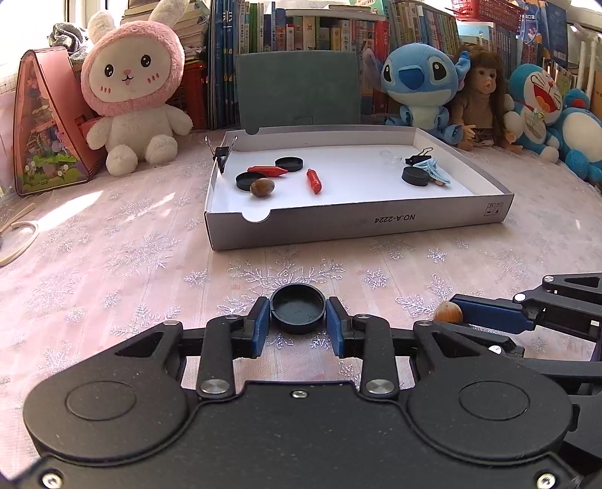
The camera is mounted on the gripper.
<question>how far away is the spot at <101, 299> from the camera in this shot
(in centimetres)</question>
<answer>16.6 cm</answer>
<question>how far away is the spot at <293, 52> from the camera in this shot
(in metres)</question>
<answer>0.404 m</answer>
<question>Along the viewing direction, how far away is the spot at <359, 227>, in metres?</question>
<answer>0.220 m</answer>
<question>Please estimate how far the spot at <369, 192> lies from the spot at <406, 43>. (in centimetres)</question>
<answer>48.0 cm</answer>
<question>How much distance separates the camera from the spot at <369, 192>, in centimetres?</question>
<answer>28.8 cm</answer>
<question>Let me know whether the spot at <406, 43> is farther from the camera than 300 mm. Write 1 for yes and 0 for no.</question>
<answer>1</answer>
